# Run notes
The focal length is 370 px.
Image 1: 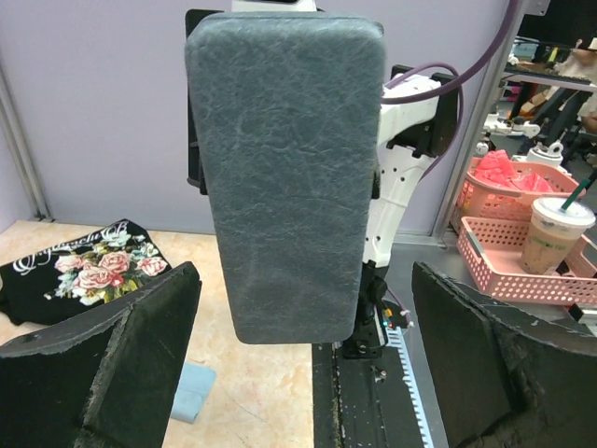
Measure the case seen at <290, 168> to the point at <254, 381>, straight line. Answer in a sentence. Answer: The straight-line distance between the case seen at <290, 168> and the point at <254, 381> is 0.515 m.
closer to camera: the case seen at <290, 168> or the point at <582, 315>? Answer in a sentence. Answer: In the depth comparison of the case seen at <290, 168> and the point at <582, 315>, the closer one is the case seen at <290, 168>.
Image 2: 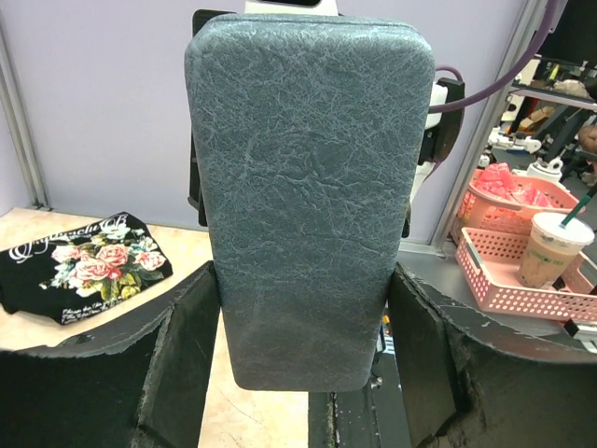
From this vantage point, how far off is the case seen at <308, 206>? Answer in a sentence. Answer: The camera sees the case seen at <308, 206> at a depth of 0.120 m.
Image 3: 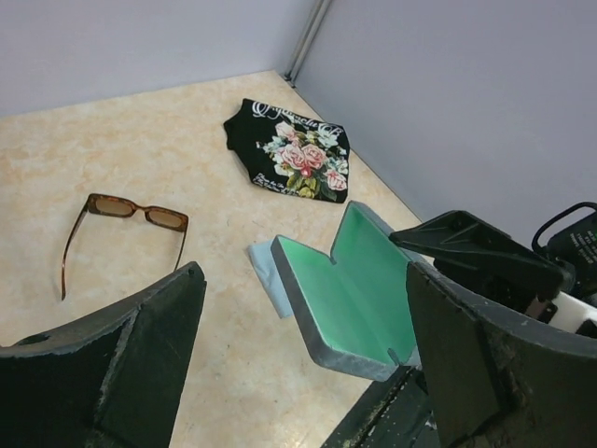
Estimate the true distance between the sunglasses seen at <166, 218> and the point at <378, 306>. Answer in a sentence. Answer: As the crow flies, the sunglasses seen at <166, 218> to the point at <378, 306> is 0.401 m.
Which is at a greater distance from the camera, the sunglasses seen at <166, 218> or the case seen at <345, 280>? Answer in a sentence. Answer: In terms of distance to the camera, between the sunglasses seen at <166, 218> and the case seen at <345, 280> the larger belongs to the sunglasses.
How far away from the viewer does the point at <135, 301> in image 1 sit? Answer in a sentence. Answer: The distance between the camera and the point at <135, 301> in image 1 comes out to 0.101 m.
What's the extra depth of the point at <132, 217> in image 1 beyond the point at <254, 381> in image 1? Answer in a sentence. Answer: The point at <132, 217> in image 1 is more remote from the camera than the point at <254, 381> in image 1 by 0.368 m.
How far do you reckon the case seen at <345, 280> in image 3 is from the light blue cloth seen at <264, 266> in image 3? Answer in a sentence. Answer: A straight line from the case seen at <345, 280> in image 3 to the light blue cloth seen at <264, 266> in image 3 would be 0.304 m long.
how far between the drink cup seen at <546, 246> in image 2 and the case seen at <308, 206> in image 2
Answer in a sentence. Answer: Between the drink cup seen at <546, 246> in image 2 and the case seen at <308, 206> in image 2, the distance is 0.849 m.
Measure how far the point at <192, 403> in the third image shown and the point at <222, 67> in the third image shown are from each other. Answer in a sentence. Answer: Taking depth into account, the point at <192, 403> in the third image shown and the point at <222, 67> in the third image shown are 0.710 m apart.
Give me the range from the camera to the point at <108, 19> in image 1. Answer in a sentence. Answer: The range from the camera to the point at <108, 19> in image 1 is 0.698 m.
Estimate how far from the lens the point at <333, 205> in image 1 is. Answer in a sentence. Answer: Relative to the camera, the point at <333, 205> in image 1 sits at a depth of 0.151 m.
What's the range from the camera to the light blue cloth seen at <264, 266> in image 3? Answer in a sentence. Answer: From where the picture was taken, the light blue cloth seen at <264, 266> in image 3 is about 0.624 m away.
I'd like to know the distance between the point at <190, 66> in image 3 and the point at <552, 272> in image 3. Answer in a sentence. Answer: The actual distance between the point at <190, 66> in image 3 and the point at <552, 272> in image 3 is close to 0.769 m.
